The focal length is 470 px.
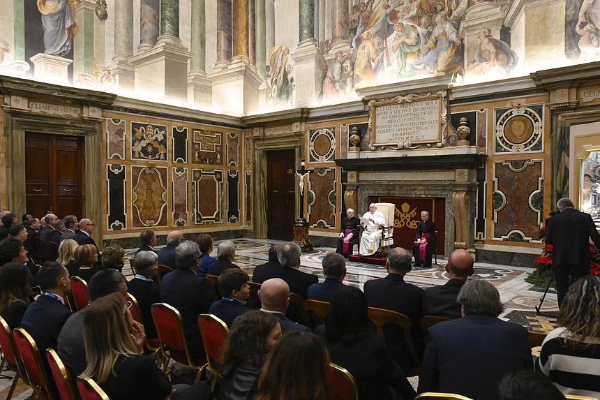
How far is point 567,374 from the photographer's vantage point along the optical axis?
7.08 ft

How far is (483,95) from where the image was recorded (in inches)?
396

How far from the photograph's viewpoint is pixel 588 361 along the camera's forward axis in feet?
6.97

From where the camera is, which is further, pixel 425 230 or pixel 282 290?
pixel 425 230

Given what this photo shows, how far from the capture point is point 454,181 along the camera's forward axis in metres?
10.3

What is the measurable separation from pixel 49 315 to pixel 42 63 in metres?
9.62

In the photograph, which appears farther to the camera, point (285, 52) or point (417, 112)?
point (285, 52)

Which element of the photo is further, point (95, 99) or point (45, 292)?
point (95, 99)

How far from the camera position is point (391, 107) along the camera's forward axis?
1132 cm

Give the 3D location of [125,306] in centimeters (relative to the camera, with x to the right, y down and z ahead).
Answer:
(-88, 54, 233)

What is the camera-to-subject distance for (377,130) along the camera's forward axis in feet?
38.0

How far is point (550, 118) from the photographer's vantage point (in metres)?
9.20

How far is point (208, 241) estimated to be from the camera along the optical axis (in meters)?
5.43

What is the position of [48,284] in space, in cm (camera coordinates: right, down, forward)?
(-173, 58, 317)

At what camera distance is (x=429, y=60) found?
36.3 ft

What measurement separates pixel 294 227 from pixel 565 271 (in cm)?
763

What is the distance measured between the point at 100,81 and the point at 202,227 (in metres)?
4.69

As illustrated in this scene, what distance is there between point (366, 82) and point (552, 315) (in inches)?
309

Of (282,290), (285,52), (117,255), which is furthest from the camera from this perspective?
(285,52)

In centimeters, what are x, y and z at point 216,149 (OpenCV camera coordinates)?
(-247, -150, 1387)

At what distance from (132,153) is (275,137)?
408 centimetres

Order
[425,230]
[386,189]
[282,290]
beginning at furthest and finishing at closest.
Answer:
[386,189], [425,230], [282,290]

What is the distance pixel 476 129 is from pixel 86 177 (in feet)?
30.0
